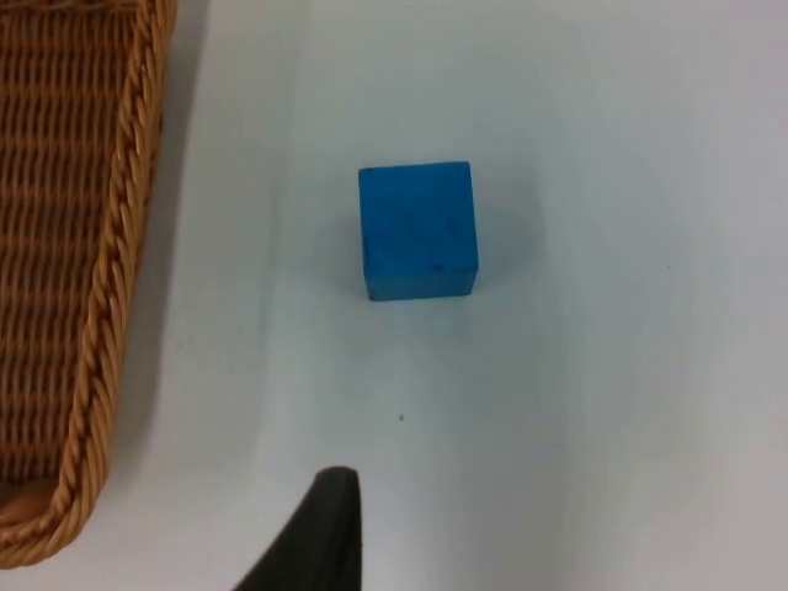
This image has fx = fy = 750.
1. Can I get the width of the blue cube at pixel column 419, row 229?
Close to 48mm.
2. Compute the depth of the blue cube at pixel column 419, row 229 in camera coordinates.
The camera is 319mm from the blue cube at pixel column 419, row 229.
